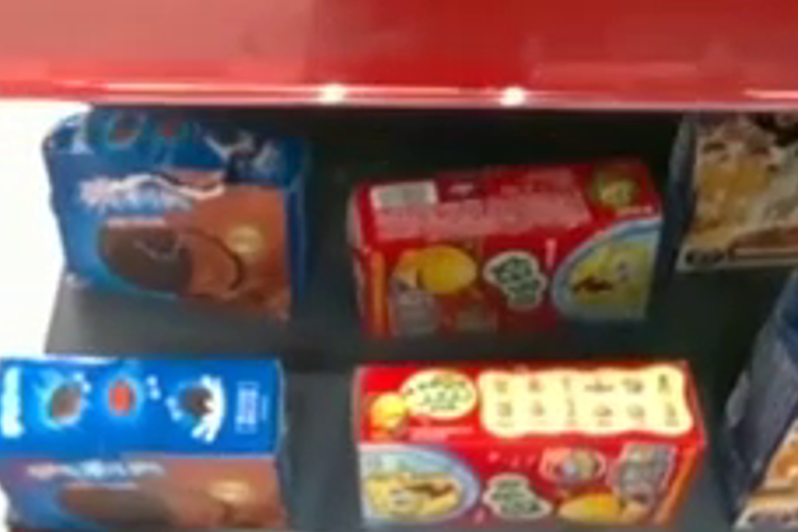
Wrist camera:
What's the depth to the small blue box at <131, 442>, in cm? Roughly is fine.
48
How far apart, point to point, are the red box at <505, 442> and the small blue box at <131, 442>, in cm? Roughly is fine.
16
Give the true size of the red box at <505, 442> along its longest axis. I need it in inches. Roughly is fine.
6
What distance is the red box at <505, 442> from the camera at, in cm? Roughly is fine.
48
